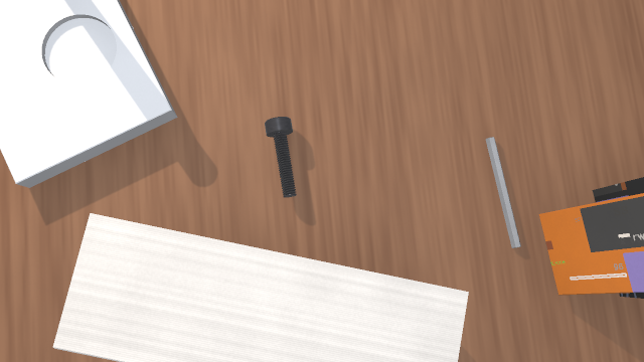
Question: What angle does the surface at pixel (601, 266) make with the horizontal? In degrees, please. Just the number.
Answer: 66

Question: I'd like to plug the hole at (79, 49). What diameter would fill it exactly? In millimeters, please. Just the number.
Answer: 41

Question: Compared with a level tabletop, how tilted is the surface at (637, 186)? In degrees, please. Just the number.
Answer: 90

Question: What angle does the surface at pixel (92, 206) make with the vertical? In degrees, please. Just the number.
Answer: 90

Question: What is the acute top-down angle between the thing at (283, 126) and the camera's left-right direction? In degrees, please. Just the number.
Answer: 80

